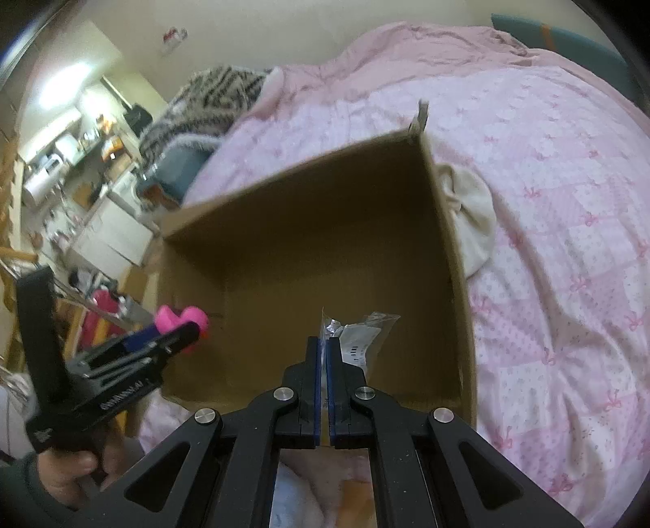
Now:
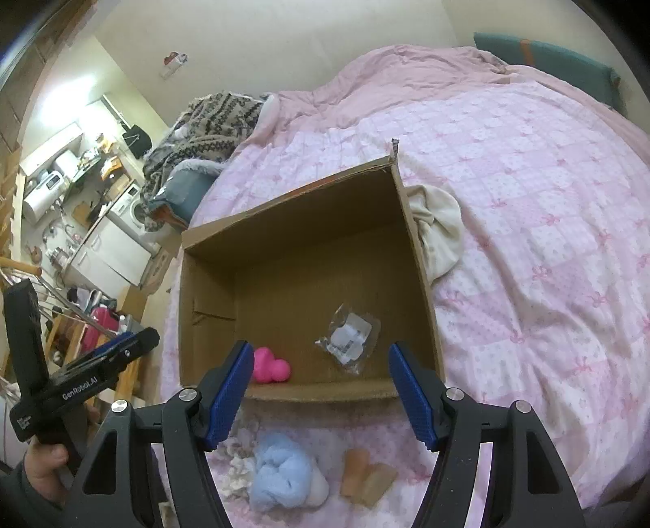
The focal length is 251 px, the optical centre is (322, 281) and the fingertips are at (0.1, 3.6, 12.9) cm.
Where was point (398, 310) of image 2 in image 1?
[416, 319]
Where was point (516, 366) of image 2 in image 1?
[546, 395]
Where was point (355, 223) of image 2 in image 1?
[367, 207]
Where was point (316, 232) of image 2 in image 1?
[319, 217]
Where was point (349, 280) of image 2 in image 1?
[358, 275]
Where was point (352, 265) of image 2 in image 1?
[361, 257]
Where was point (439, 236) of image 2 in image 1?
[466, 227]
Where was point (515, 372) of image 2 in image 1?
[544, 402]
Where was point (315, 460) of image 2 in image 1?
[310, 485]
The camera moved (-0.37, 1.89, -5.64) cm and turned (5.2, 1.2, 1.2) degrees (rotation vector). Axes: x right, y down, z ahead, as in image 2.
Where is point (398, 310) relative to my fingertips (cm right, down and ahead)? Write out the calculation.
Match in image 1: (416, 319)
Lens distortion: small
With the camera's turn undone = (416, 319) rotated by (-5.2, -1.2, -1.2) degrees = (413, 340)
Parallax in y = 340 - 310 = 30 px
Pixels from centre = 340 - 281 = 59 px
Depth = (focal length × move down - pixels from centre × move ahead) / parallax = (251 × 1.89 - 59 × (-5.64)) / 30 = (474.39 - (-332.76)) / 30 = 807.15 / 30 = 26.9 cm
Right of the camera ≈ 8.4 cm
Down from the camera ≈ 3.3 cm
From the fingertips = (right, down, depth) - fingertips = (8.4, 3.3, 26.9) - (0.1, 3.6, 12.9) = (8.3, -0.3, 14.0) cm
Between the fingers? no
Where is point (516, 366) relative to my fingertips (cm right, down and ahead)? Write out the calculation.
Match in image 1: (546, 395)
Lens distortion: too large to triangulate
Estimated depth ≈ 17.8 cm
Right of the camera ≈ 18.8 cm
Down from the camera ≈ 8.3 cm
From the fingertips = (right, down, depth) - fingertips = (18.8, 8.3, 17.8) - (0.1, 3.6, 12.9) = (18.7, 4.7, 4.9) cm
Between the fingers? no
